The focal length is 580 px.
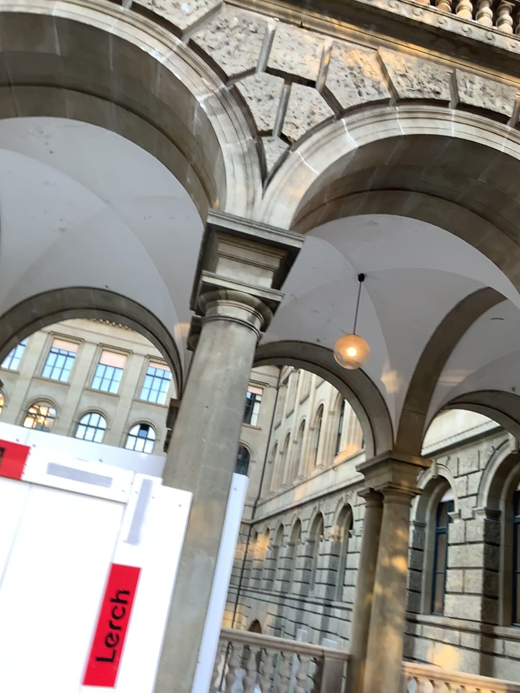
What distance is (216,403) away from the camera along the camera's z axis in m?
3.19

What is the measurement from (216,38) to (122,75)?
0.78 m

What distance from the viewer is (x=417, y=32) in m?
4.53

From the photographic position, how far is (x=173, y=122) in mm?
4426

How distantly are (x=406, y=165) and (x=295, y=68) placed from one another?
115 centimetres

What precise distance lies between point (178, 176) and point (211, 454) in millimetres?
2633

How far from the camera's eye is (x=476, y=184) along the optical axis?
4633mm

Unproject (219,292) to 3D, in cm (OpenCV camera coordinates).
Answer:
(-24, -28, 345)

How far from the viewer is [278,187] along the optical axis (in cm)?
383

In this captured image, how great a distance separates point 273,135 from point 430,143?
1.27 metres

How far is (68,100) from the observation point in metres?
4.73

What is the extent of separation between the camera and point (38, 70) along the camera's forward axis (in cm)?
443

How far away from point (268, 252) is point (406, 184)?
74.3 inches

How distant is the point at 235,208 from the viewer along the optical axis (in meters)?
3.67

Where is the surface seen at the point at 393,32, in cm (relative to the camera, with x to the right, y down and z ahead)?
(104, -240, 450)

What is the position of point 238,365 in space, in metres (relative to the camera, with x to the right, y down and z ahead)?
(-0.12, 0.15, 3.26)

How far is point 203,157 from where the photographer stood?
4.46m
